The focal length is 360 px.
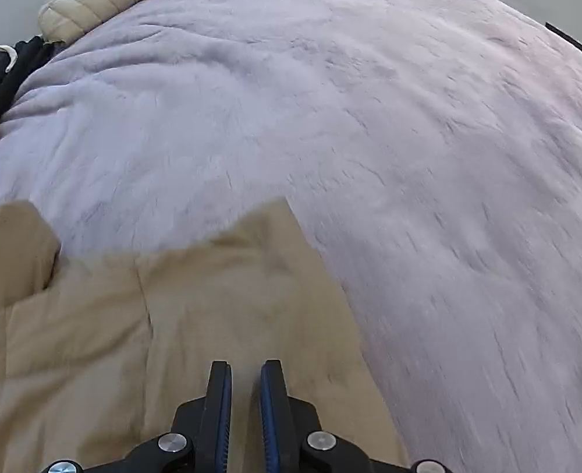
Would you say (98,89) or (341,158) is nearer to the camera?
(341,158)

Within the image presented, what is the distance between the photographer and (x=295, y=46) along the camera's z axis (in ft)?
1.149

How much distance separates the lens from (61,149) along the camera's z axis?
351 mm

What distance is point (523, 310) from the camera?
0.164m

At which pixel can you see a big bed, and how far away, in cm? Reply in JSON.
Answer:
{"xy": [427, 148], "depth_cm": 23.4}

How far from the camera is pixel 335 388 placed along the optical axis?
0.427ft

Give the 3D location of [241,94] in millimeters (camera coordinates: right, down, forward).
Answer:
(-44, -136, 322)

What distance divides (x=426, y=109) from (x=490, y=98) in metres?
0.059

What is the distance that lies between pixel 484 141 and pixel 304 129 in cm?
13.7

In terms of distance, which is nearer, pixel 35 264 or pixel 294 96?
pixel 35 264

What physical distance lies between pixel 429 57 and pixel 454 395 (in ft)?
0.918

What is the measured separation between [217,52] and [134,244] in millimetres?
269

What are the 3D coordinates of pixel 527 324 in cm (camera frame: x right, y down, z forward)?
(13.0, 4.2, 16.0)

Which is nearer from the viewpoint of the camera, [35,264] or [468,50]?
[35,264]

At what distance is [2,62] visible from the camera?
529 mm

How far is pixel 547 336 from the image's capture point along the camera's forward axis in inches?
6.02

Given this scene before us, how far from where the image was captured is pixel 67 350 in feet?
0.439

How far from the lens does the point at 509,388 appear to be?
146mm
